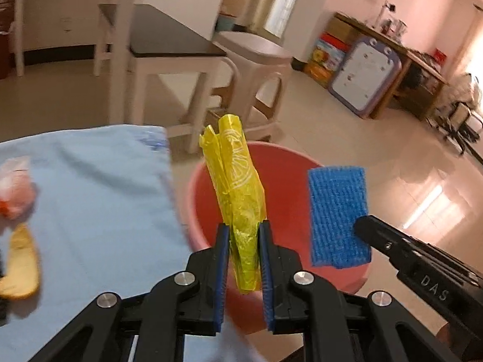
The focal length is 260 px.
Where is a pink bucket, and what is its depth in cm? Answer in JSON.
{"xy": [201, 189], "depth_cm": 27.0}
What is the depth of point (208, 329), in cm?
6.3
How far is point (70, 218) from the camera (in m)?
0.208
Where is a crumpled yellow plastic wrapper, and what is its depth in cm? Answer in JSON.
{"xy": [239, 189], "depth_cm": 12.7}
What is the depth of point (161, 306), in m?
0.062
